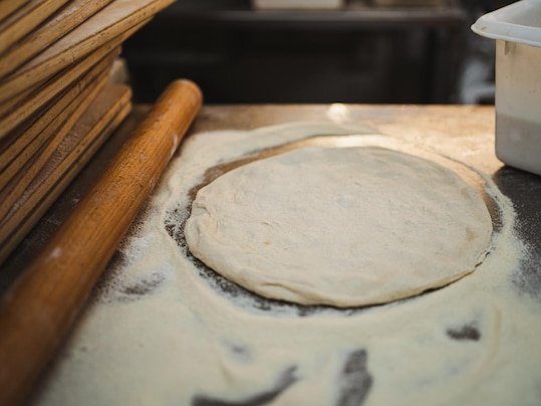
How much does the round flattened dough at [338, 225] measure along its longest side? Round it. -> 30 cm.
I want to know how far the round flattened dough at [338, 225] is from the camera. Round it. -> 74 cm.
